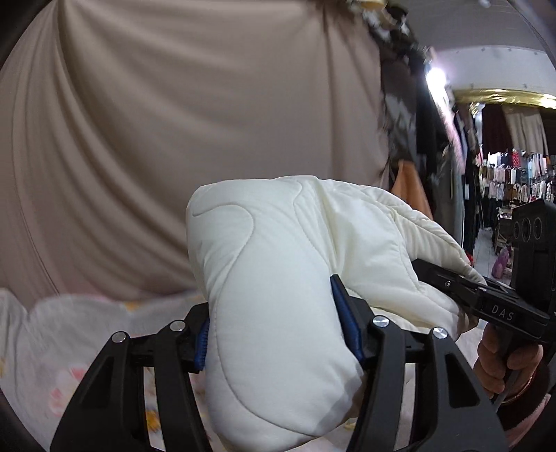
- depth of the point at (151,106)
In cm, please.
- 38.0 centimetres.
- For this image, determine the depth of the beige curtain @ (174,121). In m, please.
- 0.422 metres.
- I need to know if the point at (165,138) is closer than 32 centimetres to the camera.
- No.
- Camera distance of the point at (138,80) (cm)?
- 33.7 centimetres.
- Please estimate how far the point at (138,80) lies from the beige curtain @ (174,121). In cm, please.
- 15.4 centimetres.
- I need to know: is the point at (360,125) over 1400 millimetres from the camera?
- No.
